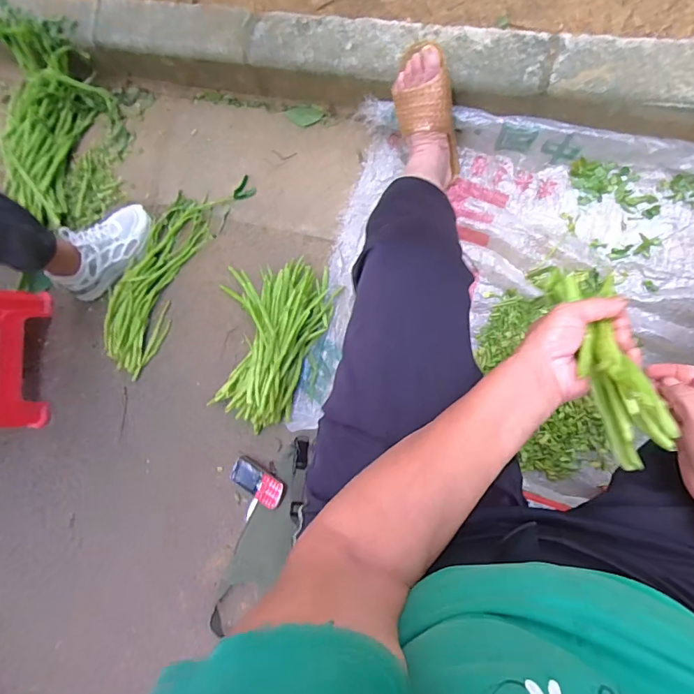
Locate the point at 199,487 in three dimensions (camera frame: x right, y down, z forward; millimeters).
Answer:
(-286, 273, 843)

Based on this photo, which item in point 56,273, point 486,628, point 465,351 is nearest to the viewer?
point 486,628

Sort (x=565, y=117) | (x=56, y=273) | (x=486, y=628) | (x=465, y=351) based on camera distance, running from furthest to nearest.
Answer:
(x=56, y=273), (x=565, y=117), (x=465, y=351), (x=486, y=628)

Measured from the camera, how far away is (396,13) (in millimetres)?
762

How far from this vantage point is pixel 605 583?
0.275 metres

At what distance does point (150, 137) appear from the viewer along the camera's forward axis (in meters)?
0.910

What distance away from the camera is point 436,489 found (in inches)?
12.53

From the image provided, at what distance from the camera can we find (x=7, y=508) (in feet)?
2.809

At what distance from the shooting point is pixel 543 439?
2.352 feet

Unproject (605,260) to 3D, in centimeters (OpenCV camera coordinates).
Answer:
(42.8, -14.3, 71.9)

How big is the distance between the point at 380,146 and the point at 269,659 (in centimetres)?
80.7

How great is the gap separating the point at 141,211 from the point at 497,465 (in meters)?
0.834

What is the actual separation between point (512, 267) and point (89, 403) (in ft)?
2.806

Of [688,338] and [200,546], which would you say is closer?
[688,338]

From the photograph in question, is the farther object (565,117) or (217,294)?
(217,294)

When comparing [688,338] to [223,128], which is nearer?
[688,338]

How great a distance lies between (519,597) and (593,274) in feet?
2.035

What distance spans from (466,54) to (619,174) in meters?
0.319

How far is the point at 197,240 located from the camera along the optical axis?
0.875 m

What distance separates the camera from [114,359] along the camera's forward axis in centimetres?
85.0

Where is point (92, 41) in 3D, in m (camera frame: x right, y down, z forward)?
(-0.483, -0.580, 0.825)

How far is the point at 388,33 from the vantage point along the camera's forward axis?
690 mm

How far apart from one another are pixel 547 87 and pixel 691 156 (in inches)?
10.19
